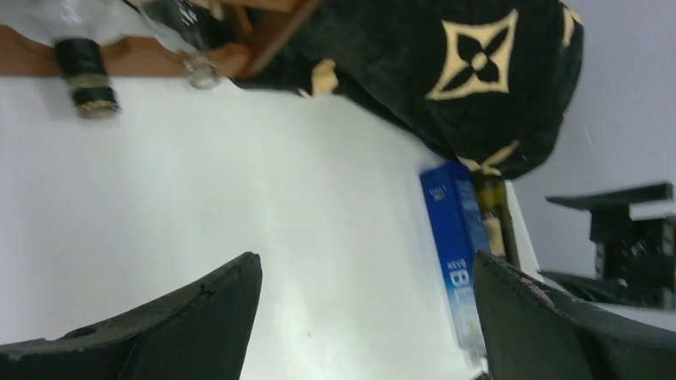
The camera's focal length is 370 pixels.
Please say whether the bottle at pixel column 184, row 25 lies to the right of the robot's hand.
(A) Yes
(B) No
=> (B) No
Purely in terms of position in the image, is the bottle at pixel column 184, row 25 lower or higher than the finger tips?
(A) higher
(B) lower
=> (A) higher
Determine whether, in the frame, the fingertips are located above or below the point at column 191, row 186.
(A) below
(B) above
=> (A) below
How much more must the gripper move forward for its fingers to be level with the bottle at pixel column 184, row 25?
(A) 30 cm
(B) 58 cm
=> (A) 30 cm
